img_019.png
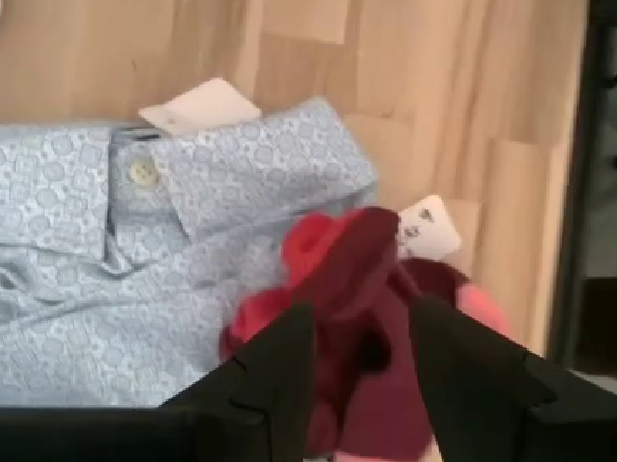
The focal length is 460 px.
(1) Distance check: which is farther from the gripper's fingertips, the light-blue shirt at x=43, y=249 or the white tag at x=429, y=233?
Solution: The white tag.
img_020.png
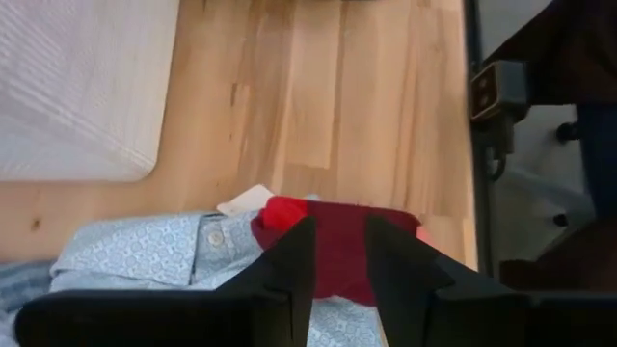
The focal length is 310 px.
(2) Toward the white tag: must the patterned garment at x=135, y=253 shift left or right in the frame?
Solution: Right.
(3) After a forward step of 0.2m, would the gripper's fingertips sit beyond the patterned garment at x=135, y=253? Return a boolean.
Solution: True
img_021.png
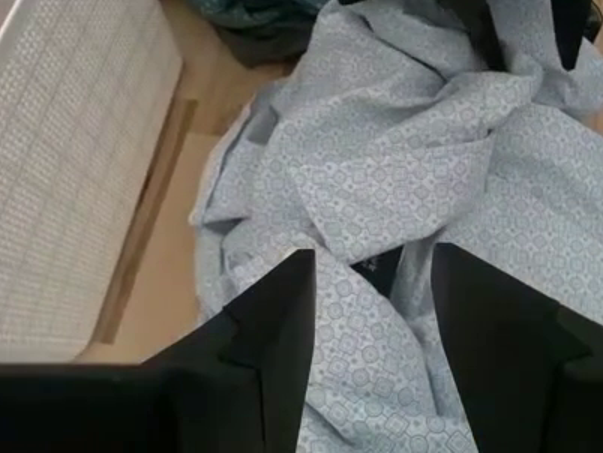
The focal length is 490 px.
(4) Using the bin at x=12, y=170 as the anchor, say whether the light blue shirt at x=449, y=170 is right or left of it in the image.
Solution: Right.
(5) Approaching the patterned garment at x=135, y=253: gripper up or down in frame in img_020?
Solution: Down.
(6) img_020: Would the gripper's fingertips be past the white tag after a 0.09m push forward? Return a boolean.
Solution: False
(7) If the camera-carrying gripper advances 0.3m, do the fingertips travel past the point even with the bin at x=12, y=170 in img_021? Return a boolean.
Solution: True
